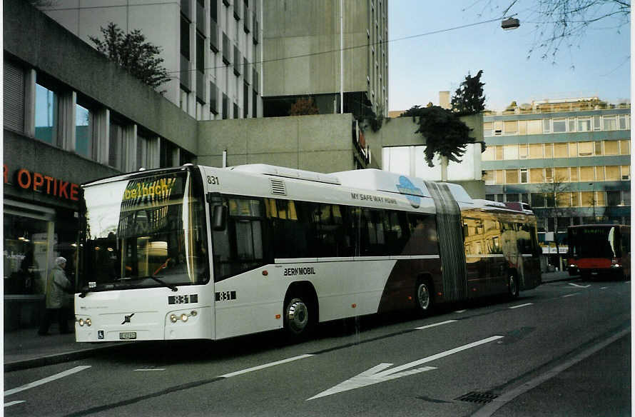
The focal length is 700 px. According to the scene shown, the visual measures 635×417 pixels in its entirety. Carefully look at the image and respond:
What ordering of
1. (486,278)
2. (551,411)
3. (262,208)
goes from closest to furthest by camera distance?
(551,411), (262,208), (486,278)

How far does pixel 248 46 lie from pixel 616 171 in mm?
25191

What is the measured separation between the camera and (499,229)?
66.7 feet

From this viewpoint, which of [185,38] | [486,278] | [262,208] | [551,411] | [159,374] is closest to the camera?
[551,411]

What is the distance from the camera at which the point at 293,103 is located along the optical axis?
2786 centimetres

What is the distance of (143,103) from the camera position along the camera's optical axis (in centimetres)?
2042

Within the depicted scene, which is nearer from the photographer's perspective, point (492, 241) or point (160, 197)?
point (160, 197)

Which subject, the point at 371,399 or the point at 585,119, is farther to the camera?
the point at 585,119

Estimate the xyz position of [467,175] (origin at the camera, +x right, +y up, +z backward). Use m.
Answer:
(4.05, 0.89, -18.94)

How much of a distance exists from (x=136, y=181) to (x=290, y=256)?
299 centimetres

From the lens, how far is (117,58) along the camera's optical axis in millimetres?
20047

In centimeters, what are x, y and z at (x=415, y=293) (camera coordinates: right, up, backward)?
(225, -196, -1611)

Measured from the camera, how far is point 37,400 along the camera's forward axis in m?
7.87

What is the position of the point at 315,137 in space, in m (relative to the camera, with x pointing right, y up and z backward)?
(-0.10, 2.77, -27.34)

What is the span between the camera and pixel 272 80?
29406mm

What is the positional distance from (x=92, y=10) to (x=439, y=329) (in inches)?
475

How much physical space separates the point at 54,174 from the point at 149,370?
300 inches

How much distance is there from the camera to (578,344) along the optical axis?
11023mm

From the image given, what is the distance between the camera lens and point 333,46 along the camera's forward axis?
2188 centimetres

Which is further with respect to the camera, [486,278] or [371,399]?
[486,278]

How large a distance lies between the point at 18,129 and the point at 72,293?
11.8ft

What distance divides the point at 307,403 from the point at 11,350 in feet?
23.6

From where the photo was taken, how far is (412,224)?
641 inches
